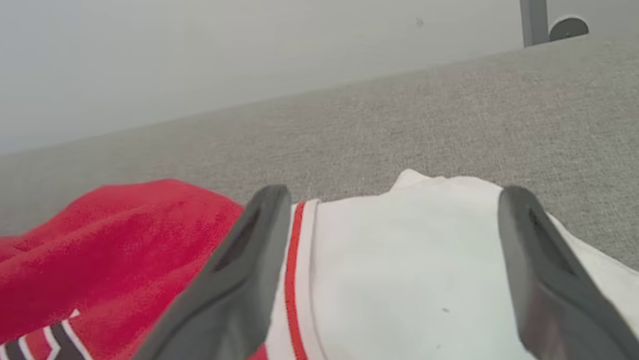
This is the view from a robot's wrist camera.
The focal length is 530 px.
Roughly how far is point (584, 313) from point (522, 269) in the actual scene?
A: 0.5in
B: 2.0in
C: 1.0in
A: 0.5in
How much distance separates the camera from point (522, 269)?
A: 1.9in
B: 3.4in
B: 3.4in
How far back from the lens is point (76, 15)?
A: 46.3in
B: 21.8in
B: 21.8in
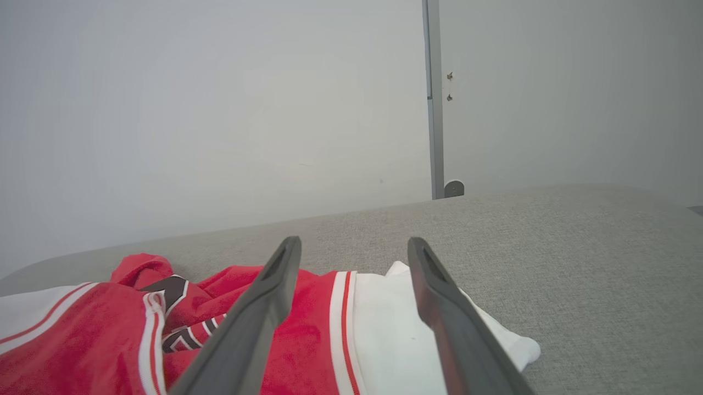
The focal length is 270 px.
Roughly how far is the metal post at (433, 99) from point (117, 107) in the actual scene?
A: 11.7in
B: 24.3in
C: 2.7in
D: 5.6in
B: 24.3in
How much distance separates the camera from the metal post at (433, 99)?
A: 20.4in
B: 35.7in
A: 20.4in
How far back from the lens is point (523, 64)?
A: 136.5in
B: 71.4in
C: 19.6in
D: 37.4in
C: 19.6in
